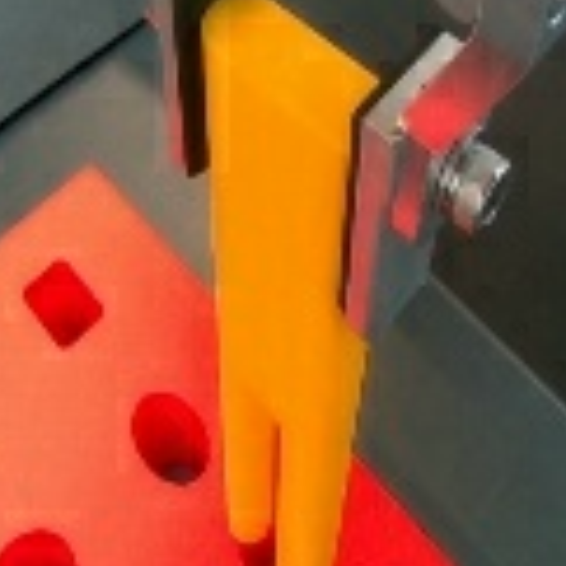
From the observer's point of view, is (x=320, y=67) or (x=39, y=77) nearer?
(x=320, y=67)

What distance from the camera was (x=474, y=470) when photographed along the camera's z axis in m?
0.336

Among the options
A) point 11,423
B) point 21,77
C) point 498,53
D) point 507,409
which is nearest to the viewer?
point 498,53

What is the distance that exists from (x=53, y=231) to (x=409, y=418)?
7.11 inches

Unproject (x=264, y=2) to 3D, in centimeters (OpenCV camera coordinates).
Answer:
(-0.4, -3.8, 13.6)

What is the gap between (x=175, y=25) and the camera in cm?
13.1

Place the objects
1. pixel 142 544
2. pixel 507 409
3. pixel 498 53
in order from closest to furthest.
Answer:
pixel 498 53 → pixel 142 544 → pixel 507 409

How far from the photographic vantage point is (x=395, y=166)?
10.7 centimetres

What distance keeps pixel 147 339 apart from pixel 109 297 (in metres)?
0.025

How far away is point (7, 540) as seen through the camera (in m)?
0.268

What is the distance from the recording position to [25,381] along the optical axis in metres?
0.302

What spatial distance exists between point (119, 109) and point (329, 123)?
355mm

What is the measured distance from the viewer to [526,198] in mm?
334

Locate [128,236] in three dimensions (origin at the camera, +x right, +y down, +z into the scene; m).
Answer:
(-0.072, -0.016, 0.339)

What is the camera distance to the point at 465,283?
37.5 centimetres

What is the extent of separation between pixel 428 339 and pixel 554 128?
0.099 m

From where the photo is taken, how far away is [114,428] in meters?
0.291

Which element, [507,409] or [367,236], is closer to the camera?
[367,236]

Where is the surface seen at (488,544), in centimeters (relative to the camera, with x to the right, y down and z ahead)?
(9.0, 8.7, 31.8)

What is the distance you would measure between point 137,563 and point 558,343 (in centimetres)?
20.8

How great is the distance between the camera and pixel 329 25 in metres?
0.402

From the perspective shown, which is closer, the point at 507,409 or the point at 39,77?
the point at 507,409

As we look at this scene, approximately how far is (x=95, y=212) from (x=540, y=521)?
23.0 cm
